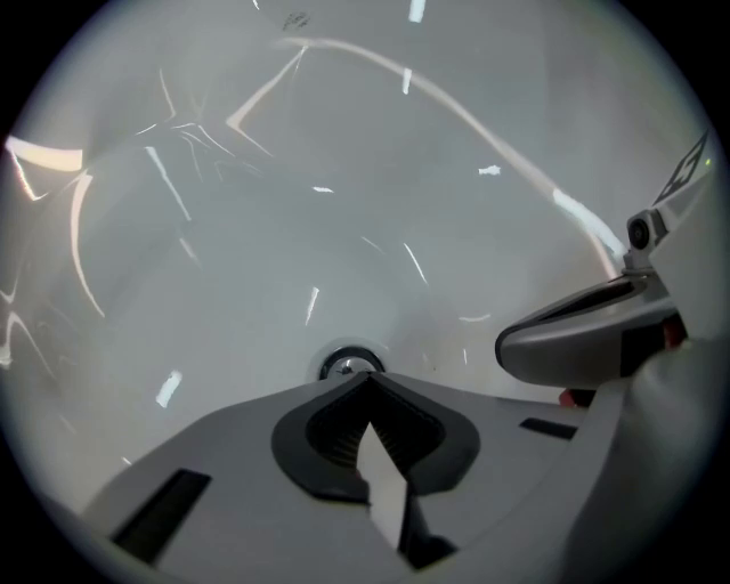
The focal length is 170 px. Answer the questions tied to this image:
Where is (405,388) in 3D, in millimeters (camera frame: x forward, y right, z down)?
(81, 20, 51)

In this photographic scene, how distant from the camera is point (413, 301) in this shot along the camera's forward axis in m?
0.18

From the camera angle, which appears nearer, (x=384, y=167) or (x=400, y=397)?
(x=400, y=397)

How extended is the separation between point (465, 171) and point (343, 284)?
0.18 m

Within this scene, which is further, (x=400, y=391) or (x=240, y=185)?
(x=240, y=185)

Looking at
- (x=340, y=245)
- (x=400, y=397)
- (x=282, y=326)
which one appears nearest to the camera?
(x=400, y=397)

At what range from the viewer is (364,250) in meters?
0.18

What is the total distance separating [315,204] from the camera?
0.566 ft

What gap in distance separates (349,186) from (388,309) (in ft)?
0.47

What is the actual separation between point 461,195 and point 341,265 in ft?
0.50

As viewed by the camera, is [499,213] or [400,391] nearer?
[400,391]

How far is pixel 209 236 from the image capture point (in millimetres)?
138

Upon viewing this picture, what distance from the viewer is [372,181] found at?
17.3 centimetres

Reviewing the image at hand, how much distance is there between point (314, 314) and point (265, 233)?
10.0 centimetres

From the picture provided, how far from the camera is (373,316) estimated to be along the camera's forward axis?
170 millimetres

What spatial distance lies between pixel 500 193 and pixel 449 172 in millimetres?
60

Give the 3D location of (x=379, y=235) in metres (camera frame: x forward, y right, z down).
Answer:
(0.179, 0.014, -0.059)

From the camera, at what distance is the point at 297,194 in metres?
0.17

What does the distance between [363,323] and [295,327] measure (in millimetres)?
63

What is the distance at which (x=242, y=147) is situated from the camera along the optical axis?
0.540ft

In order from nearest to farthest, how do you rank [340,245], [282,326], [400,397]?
[400,397] < [282,326] < [340,245]

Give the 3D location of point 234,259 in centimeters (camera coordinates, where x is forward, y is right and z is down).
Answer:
(14.2, -12.7, -3.0)

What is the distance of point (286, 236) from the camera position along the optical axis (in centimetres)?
16.5
